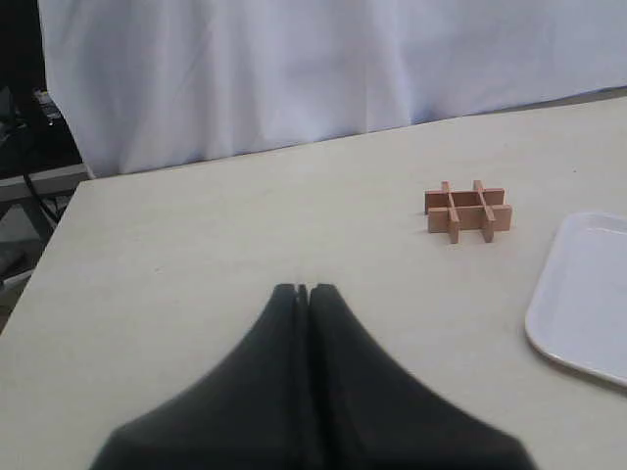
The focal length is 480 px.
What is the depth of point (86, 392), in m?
0.360
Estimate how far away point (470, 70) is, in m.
0.681
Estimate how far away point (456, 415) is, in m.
0.064
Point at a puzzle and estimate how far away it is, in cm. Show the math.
Position in the image: (477, 210)
Opposite edges: (425, 213), (511, 210)
Apparent size = √((511 − 425)² + (213 − 210)²) = 86 px
Real size ≈ 7.7 cm
Distance = focal length × real size / apparent size = 480 × 7.7 / 86 = 43.0 cm
